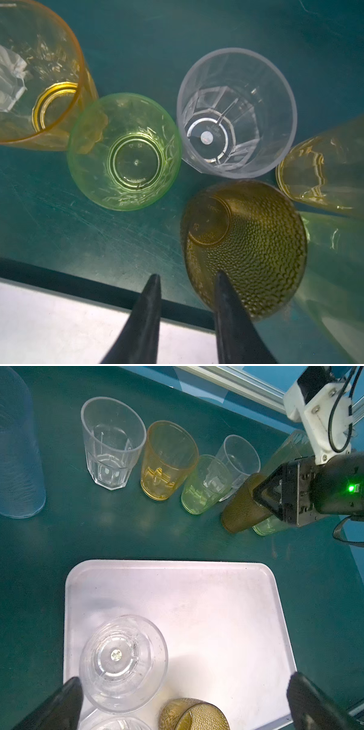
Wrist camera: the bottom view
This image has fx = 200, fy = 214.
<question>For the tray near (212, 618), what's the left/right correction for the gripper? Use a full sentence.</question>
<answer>The left/right gap between the gripper fingers and the tray near (212, 618) measures 5cm to the right.</answer>
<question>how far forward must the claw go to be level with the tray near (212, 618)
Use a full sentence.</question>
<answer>The approach depth from the fingertips to the tray near (212, 618) is about 21cm.</answer>
